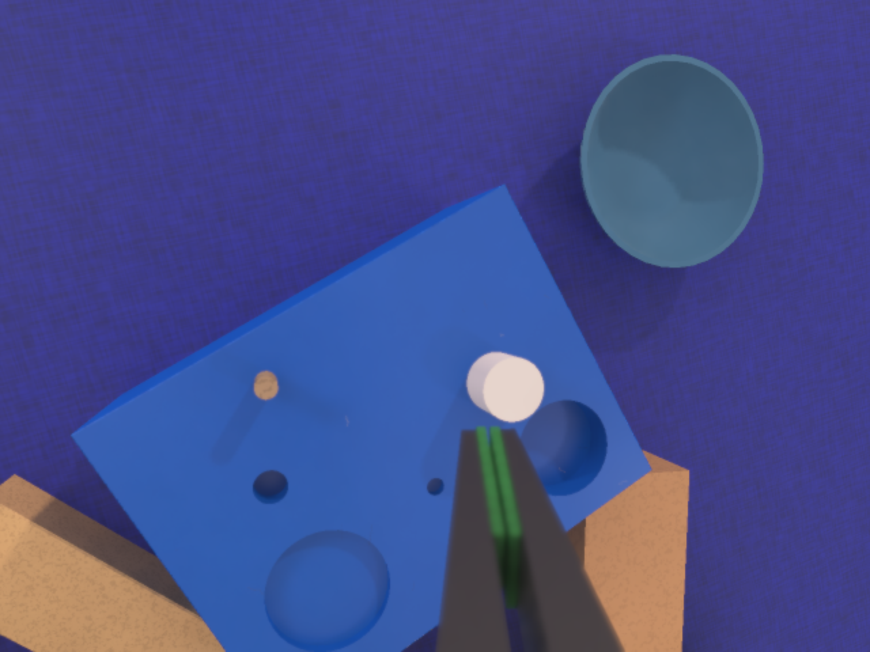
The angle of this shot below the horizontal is 74 deg.
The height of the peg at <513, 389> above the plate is 19 millimeters.
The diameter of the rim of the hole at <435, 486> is 7 millimeters.
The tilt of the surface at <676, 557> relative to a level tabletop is 0 deg.
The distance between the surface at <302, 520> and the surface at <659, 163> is 256 millimeters.
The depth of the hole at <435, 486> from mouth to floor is 4 millimeters.
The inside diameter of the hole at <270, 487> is 12 millimeters.
